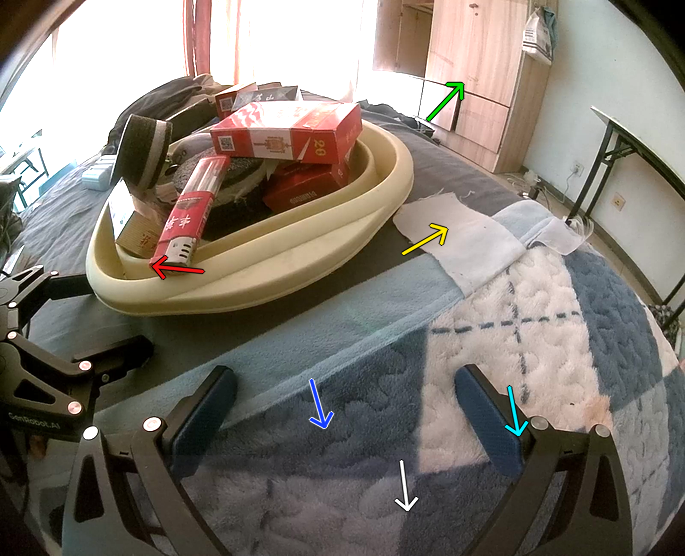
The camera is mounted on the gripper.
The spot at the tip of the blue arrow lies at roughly 10.7 centimeters from the camera.
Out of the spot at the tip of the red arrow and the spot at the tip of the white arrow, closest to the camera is the spot at the tip of the white arrow.
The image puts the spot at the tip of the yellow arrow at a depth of 19.3 centimeters.
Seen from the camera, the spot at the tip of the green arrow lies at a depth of 128.6 centimeters.
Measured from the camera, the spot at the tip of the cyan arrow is 6.3 centimeters away.
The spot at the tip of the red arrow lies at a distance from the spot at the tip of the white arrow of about 15.2 centimeters.
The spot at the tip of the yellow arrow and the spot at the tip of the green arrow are 192.5 centimeters apart.
